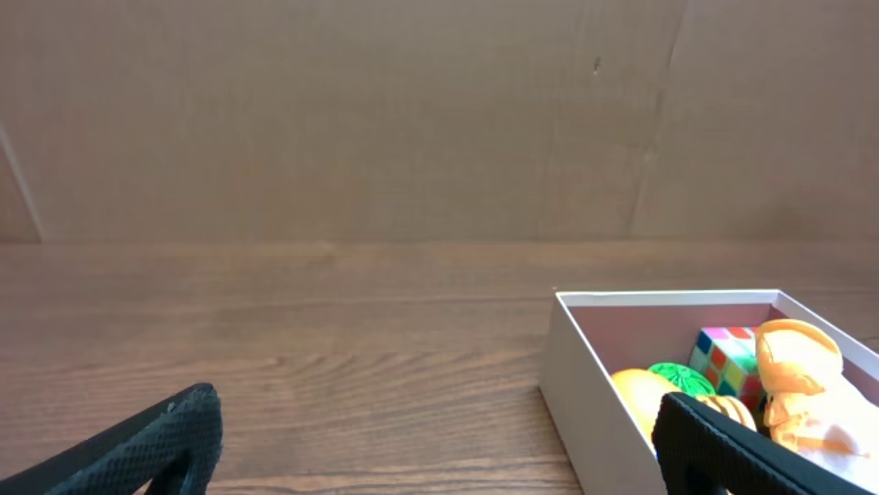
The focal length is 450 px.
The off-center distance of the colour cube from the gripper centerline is 8.6 inches right.
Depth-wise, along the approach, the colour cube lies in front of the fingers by 7.9 inches.
